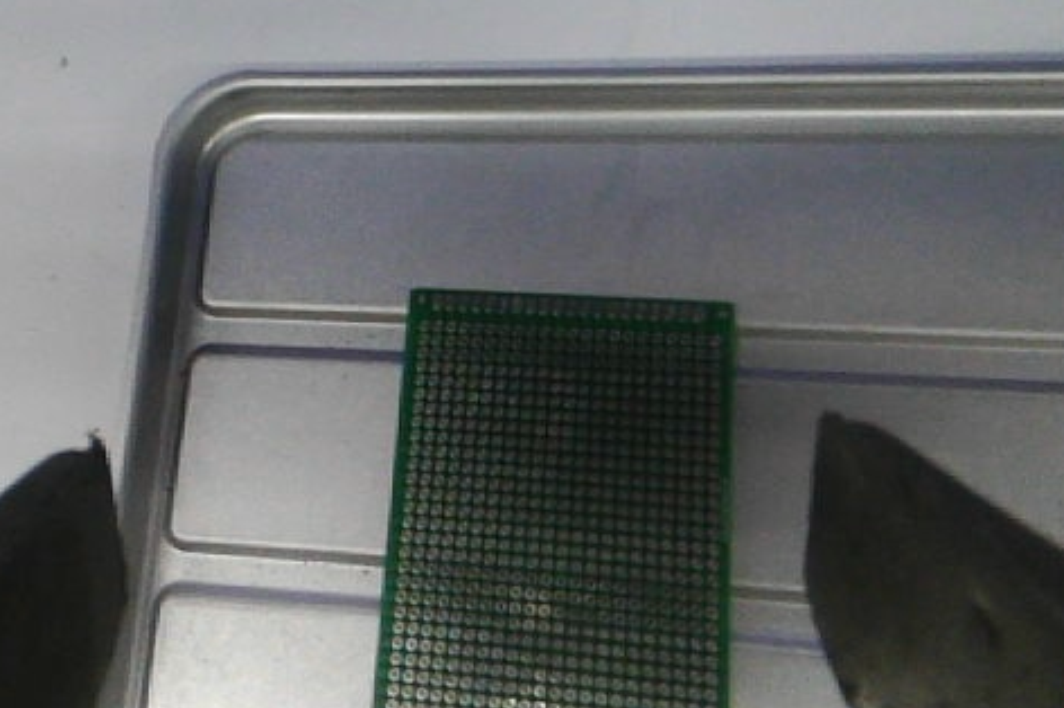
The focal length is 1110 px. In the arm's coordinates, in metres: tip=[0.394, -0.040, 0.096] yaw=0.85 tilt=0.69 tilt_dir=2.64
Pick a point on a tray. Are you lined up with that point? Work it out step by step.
Tray: pixel (932, 240)
Going straight down, the gripper lands at: (554, 539)
Gap right in the picture ≈ 0.070 m
Gap up in the picture ≈ 0.051 m
Picture right, in the arm's axes = (cos(yaw), sin(yaw)) = (cos(0.85), sin(0.85)) = (0.660, 0.751)
Picture up, in the arm's axes = (-sin(yaw), cos(yaw)) = (-0.751, 0.660)
Move = gap right × picture right + gap up × picture up = 0.070 × (0.660, 0.751) + 0.051 × (-0.751, 0.660) = (0.008, 0.086) m
New position = tip + move = (0.394, -0.040) + (0.008, 0.086) = (0.402, 0.046) m
Length of the move = √(0.008² + 0.086²) = 0.086 m
Lined up (within 0.02 m)? 0.086 ≥ 0.02, so no
